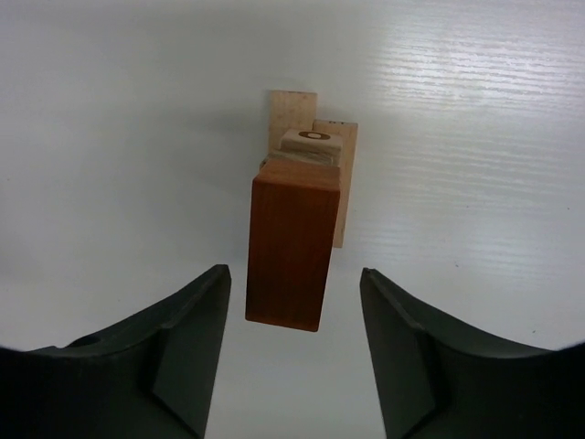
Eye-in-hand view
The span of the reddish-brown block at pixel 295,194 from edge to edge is 2.9 centimetres.
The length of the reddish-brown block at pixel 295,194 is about 6.4 centimetres.
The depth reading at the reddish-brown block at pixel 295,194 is 11.9 centimetres.
